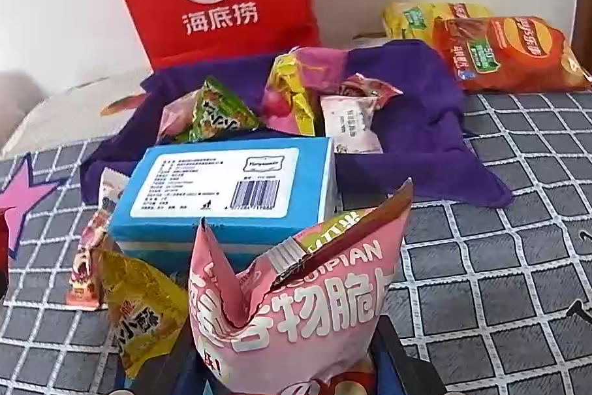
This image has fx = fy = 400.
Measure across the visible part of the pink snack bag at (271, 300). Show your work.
True size ~ 4.6 cm
Endpoints: (188, 286), (377, 318)
Apparent size = sqrt((377 - 188)**2 + (318 - 286)**2) = 192 px
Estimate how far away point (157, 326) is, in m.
0.247
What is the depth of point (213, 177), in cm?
27.6
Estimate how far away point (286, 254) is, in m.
0.101
